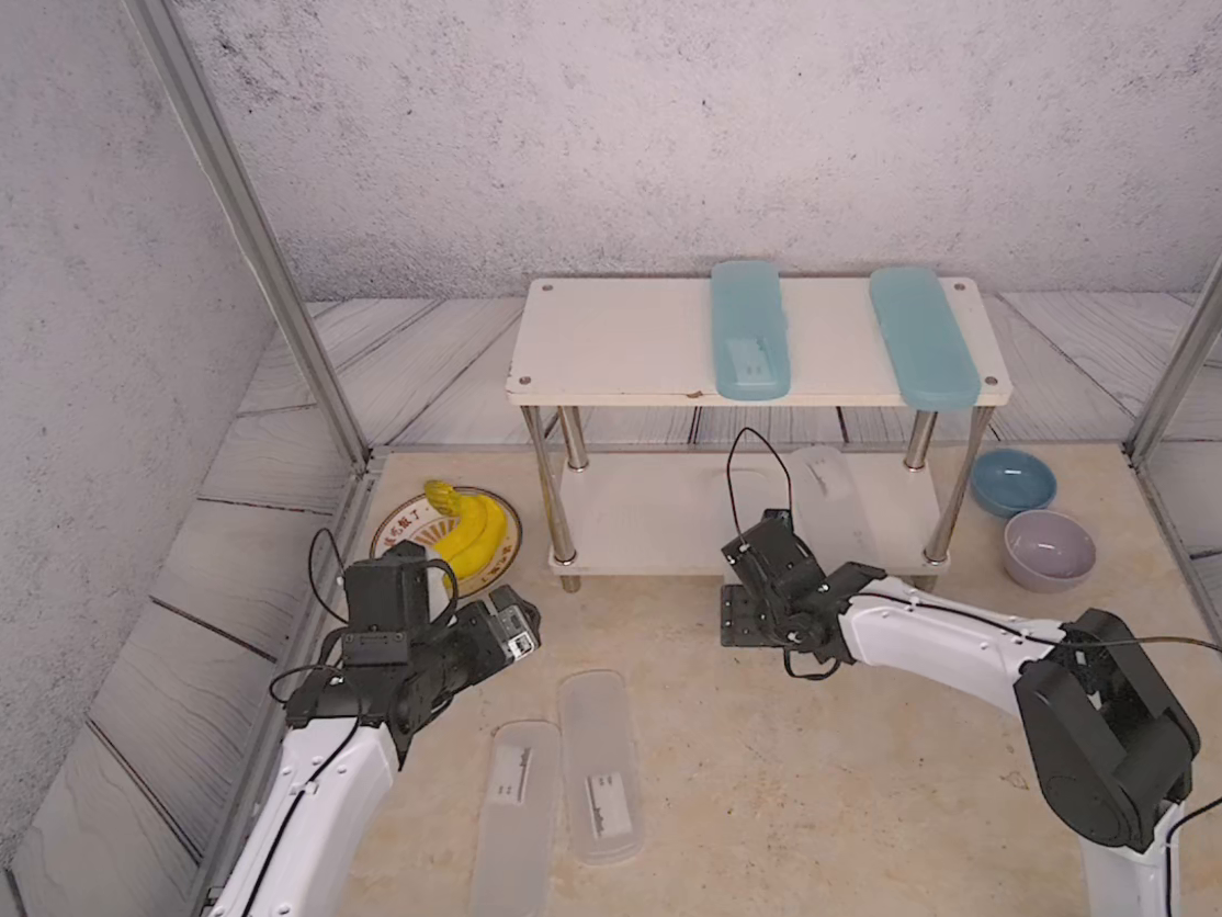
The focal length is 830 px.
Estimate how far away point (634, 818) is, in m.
0.875
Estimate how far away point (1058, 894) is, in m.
0.833
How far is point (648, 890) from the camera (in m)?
0.839
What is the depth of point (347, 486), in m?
1.260
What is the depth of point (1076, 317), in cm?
110.8
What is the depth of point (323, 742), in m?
0.535
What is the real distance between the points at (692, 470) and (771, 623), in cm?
37.0
